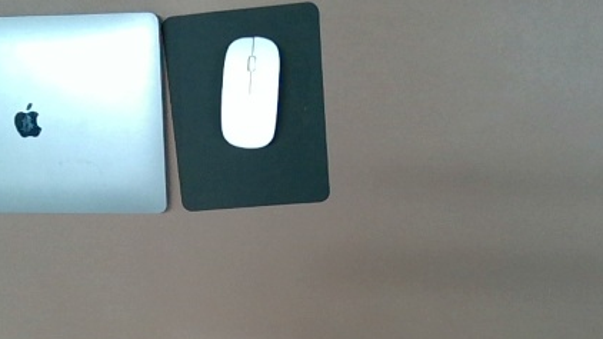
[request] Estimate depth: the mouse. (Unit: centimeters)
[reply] 57.1
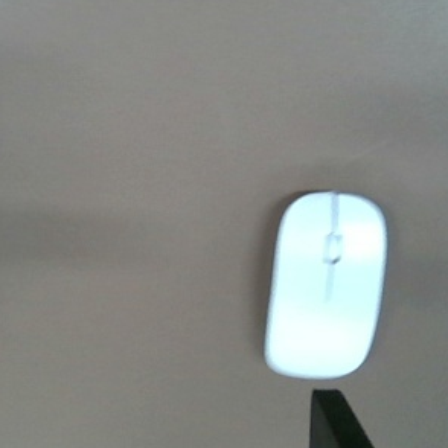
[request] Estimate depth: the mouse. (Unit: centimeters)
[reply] 30.7
